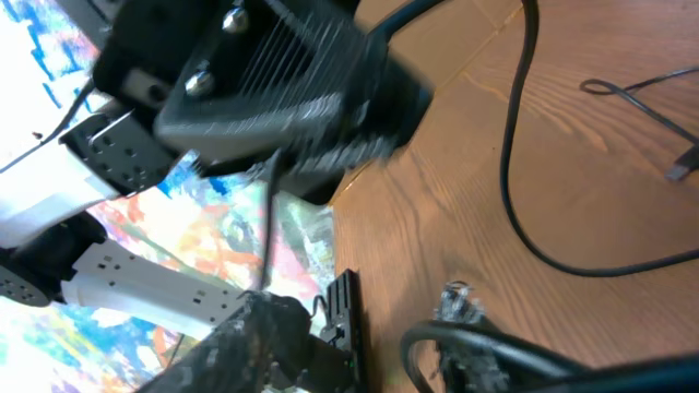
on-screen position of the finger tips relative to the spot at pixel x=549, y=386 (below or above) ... above
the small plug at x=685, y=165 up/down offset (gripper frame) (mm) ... down: 31
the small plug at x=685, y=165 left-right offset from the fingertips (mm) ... right: 289
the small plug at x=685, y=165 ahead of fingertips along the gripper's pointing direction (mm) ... 215
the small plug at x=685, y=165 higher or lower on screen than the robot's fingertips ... higher
